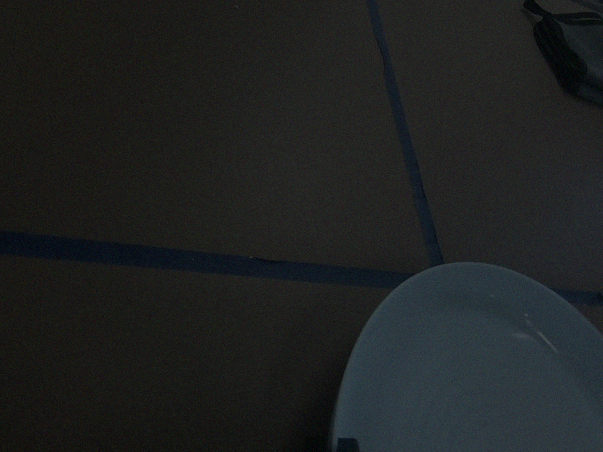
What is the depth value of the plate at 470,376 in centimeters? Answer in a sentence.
The plate at 470,376 lies at roughly 21.0 cm from the camera.
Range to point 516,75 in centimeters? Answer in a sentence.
The distance between the camera and point 516,75 comes out to 38.7 cm.
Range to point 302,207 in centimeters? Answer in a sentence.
The distance from the camera to point 302,207 is 22.9 cm.
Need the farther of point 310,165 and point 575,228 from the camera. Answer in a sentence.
Of the pair point 310,165 and point 575,228, the one farther out is point 575,228.
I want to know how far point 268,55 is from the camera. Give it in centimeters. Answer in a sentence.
The distance from the camera to point 268,55 is 27.7 cm.
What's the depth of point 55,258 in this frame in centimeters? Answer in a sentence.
Point 55,258 has a depth from the camera of 17.0 cm.
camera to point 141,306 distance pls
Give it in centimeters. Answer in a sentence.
The camera sees point 141,306 at a depth of 17.3 cm.
